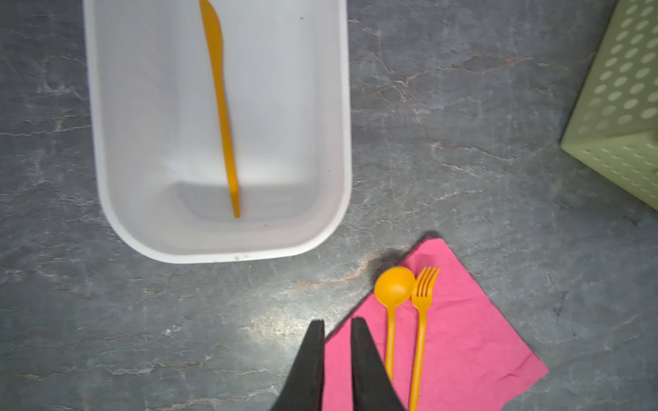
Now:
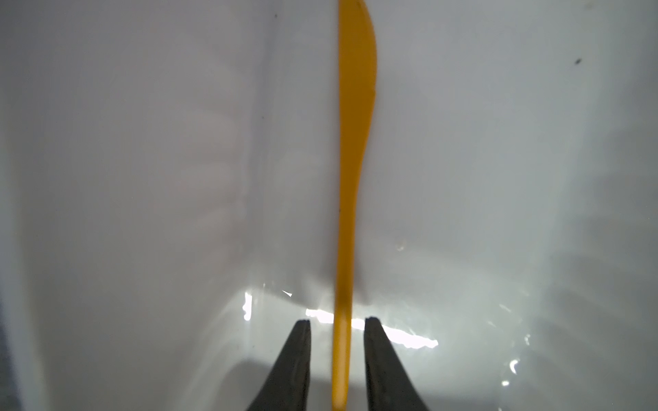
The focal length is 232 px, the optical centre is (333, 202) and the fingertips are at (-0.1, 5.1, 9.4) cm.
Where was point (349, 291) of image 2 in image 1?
[228, 136]
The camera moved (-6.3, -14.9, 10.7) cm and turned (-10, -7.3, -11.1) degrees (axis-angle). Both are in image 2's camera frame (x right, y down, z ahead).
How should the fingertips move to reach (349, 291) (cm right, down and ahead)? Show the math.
Match in image 1: (228, 136)
Lens distortion: small
Corrected for the turn = (228, 136) rotated by (10, 7.3, 11.1) degrees = (274, 77)
Shift in y = 77 - 291 = -214 px
Pixels from centre = 77 - 202 = -125 px
Depth = (focal length * move down - pixels from centre * move ahead) / shift = (232 * (-14.9) - (-125) * 10.7) / (-214) = (-3456.8 - (-1337.5)) / (-214) = -2119.3 / (-214) = 9.9 cm
Right of the camera ~ 0.7 cm
Down from the camera ~ 3.6 cm
Offset = (right, down, depth) - fingertips = (0.7, 3.6, 9.9) - (-0.1, 5.1, 9.4) = (0.8, -1.5, 0.5) cm
Is that point where the fingertips would close? maybe
